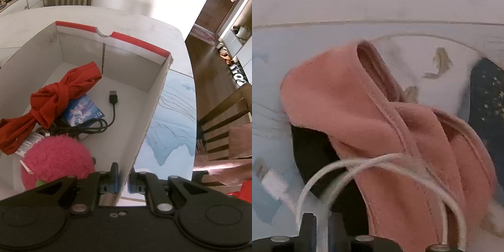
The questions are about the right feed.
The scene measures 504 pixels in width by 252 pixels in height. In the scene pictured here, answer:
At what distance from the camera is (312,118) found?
25.3 cm

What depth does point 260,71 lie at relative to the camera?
0.299 m

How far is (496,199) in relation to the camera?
0.285 meters

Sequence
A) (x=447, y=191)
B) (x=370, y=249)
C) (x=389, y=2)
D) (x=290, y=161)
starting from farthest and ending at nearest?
(x=389, y=2), (x=290, y=161), (x=447, y=191), (x=370, y=249)

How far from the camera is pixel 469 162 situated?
246 millimetres

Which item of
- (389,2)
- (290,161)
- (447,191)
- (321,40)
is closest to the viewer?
(447,191)

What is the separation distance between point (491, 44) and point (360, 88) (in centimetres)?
21.1

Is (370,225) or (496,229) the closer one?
(370,225)

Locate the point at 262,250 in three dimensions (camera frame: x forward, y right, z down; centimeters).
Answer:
(8.7, -3.1, 3.4)

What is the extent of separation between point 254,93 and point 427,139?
152 mm

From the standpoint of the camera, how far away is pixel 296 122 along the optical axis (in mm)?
262

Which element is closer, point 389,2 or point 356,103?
point 356,103

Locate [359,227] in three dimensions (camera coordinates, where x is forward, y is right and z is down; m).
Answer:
(0.241, -0.012, 0.072)

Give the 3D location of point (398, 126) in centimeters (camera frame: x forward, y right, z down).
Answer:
(23.6, 1.4, 0.0)

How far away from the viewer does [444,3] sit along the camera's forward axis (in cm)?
40.4

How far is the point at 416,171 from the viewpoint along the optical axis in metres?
0.230

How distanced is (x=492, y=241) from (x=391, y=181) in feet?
0.357

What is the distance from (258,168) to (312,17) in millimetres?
174

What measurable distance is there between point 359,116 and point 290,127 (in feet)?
0.223

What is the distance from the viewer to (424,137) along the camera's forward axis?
24.3cm

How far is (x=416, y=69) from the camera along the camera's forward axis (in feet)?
1.108

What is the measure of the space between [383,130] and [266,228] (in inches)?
4.26

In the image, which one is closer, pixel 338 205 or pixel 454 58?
pixel 338 205
